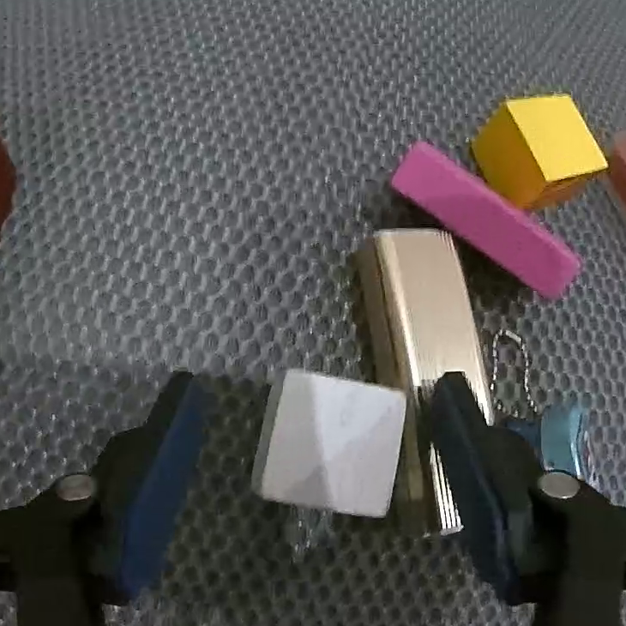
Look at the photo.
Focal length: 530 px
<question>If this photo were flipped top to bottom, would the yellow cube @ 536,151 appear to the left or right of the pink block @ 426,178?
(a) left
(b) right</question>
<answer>(b)</answer>
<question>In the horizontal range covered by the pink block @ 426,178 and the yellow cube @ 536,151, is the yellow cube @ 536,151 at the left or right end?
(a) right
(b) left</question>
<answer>(a)</answer>
